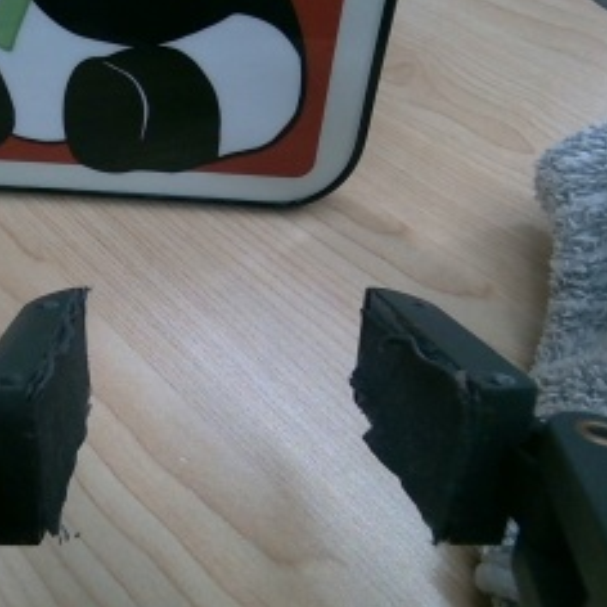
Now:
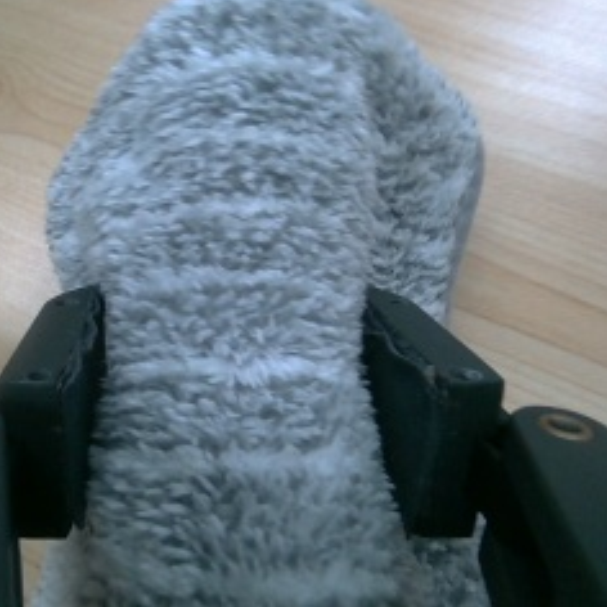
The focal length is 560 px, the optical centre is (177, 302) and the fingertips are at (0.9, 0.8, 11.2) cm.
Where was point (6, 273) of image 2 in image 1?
[427, 215]
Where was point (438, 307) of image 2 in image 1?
out of view
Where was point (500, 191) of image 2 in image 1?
out of view
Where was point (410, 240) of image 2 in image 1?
out of view
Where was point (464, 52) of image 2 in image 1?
out of view
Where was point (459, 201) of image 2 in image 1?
out of view
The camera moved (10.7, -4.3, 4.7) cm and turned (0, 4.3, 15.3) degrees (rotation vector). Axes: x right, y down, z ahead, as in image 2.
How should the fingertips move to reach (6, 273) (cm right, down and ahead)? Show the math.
Same point in image 1: (427, 215)
Lens distortion: small
With the camera's turn undone = (427, 215) rotated by (0, -4.3, -15.3) degrees = (348, 162)
Disparity in x = 348 - 6 = 342 px
Pixels from centre = 348 - 177 = 171 px
Depth = (focal length · move right - pixels from centre · move ahead) / disparity = (560 · 10.7 - 171 · 4.7) / 342 = (5992 - 803.7) / 342 = 5188.3 / 342 = 15.2 cm
Right of the camera = (x - centre x) · depth / focal length = (6 - 177) · 15.2 / 560 = -4.6 cm
Down from the camera = (y - centre y) · depth / focal length = (273 - 302) · 15.2 / 560 = -0.8 cm
Offset = (right, down, depth) - fingertips = (-4.6, -0.8, 15.2) - (0.9, 0.8, 11.2) = (-5.5, -1.6, 4.0) cm
Would the fingertips close on that exact spot? no
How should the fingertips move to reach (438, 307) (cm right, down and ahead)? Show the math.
Same point in image 1: out of view, so can't triangulate
Depth by eye ≈ 10.6 cm
Right of the camera = (x - centre x) · depth / focal length = (438 - 177) · 10.6 / 560 = 4.9 cm
Down from the camera = (y - centre y) · depth / focal length = (307 - 302) · 10.6 / 560 = 0.1 cm
Offset = (right, down, depth) - fingertips = (4.9, 0.1, 10.6) - (0.9, 0.8, 11.2) = (4.0, -0.7, -0.6) cm
Would the fingertips close on that exact spot? maybe
